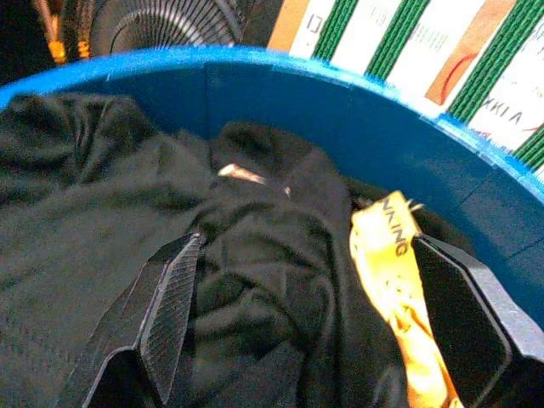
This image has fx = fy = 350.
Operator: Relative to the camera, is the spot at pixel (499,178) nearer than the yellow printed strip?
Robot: Nope.
